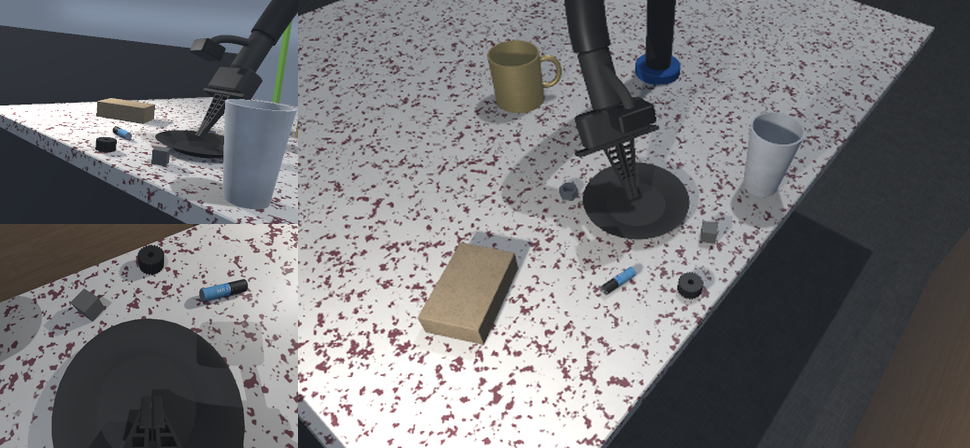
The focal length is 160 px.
From where the picture was taken, the block at (88, 304) is about 163 mm away.
For the plate at (151, 370) versus the gear at (151, 262), closer to the camera is the plate.
The plate at (151, 370) lies at a distance from the spot at pixel (71, 340) of about 96 mm.
A straight line from the spot at pixel (13, 352) to the block at (88, 304) would be 101 mm long.
Given the spot at pixel (296, 255) and the battery at (223, 289), the farther one from the lens is the spot at pixel (296, 255).
